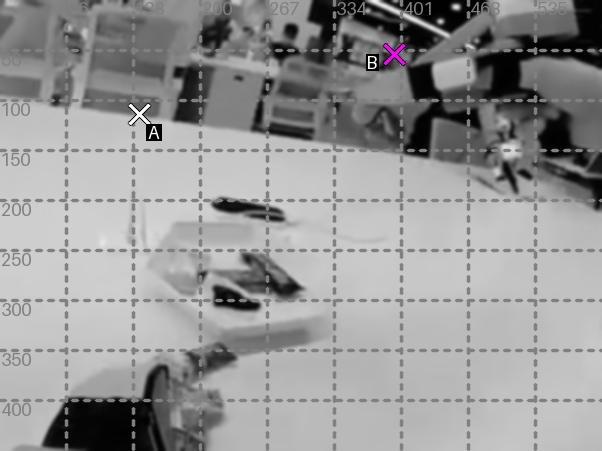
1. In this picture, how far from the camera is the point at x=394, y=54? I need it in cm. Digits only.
517.6
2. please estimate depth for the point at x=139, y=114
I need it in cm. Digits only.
175.1
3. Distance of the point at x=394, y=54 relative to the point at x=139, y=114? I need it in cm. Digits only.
438.6
